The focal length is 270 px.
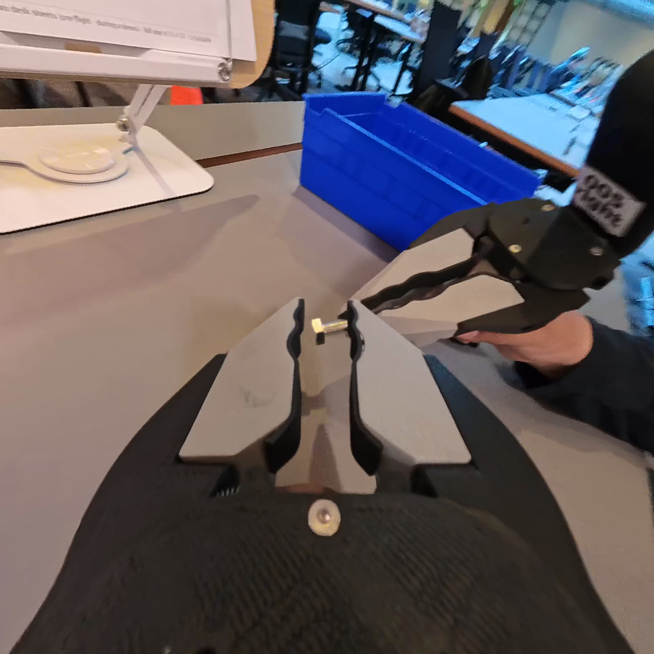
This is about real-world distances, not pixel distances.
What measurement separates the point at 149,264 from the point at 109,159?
0.155 meters

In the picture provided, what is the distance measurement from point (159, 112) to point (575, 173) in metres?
1.628

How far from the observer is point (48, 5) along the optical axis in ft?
0.519

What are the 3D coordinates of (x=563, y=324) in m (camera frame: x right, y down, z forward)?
(0.175, -0.002, 0.203)

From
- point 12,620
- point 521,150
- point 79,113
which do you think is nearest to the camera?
point 12,620

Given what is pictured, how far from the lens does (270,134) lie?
476mm

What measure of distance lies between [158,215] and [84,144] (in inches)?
4.97

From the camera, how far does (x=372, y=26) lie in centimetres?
311.8

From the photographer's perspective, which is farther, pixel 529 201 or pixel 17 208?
pixel 17 208

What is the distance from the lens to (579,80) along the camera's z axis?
4.022m

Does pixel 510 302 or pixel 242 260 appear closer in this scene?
pixel 510 302

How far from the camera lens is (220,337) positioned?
0.723 ft

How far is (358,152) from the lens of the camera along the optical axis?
1.035ft

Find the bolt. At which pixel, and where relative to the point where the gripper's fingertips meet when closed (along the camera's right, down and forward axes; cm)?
[327,327], offset (0.1, 1.5, 1.1)

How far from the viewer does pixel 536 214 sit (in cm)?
17.5

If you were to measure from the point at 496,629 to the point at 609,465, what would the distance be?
326 mm

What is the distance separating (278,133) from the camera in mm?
488

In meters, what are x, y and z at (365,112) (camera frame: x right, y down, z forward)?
(0.061, -0.338, 0.431)

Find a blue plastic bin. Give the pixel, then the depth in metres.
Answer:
(389,184), 0.317 metres
